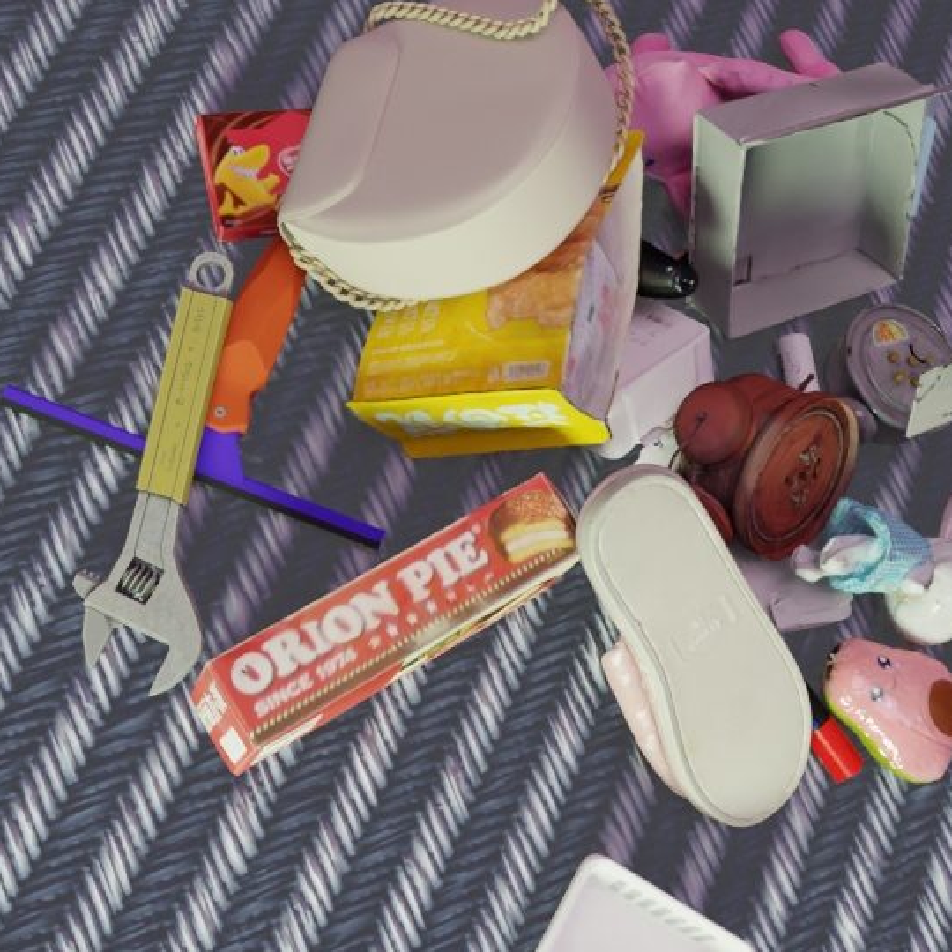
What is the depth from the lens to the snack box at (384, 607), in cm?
98.5
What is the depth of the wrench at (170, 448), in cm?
99.0
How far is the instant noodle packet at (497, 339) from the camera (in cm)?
106.3
